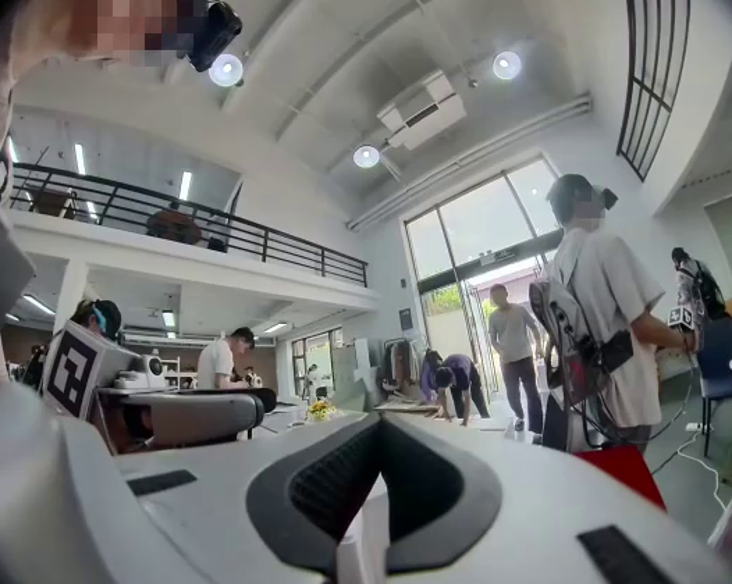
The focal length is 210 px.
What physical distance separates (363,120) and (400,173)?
1218 millimetres

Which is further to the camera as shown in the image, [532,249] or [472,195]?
[472,195]

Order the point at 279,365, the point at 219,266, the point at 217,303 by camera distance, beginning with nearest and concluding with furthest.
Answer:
the point at 219,266 < the point at 217,303 < the point at 279,365

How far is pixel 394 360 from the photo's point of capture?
133.86 inches

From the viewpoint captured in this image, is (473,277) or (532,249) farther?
(473,277)

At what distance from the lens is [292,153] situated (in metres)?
3.70

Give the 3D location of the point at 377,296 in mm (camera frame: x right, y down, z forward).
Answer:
(237, 97, 4240)

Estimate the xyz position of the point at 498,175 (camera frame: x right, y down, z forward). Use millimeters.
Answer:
(2404, -2186, 3197)

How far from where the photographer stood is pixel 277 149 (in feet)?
11.73

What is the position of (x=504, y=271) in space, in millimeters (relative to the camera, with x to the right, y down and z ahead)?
(2333, -367, 3133)

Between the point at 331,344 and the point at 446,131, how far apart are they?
5.10 meters

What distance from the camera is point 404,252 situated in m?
4.06

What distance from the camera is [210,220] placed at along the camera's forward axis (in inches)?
107.93

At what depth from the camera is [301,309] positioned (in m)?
4.05

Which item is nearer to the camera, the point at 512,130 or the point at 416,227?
the point at 512,130

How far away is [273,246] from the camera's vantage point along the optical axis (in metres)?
3.25

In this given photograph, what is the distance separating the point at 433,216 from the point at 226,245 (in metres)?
3.76

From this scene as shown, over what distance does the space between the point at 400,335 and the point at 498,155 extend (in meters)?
3.79

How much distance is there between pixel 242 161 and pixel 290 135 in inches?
38.83

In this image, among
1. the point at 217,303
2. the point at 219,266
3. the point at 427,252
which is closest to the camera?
the point at 219,266

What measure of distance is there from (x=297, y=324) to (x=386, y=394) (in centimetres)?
280.5

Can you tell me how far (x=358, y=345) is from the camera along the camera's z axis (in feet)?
12.89

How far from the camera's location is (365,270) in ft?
15.03
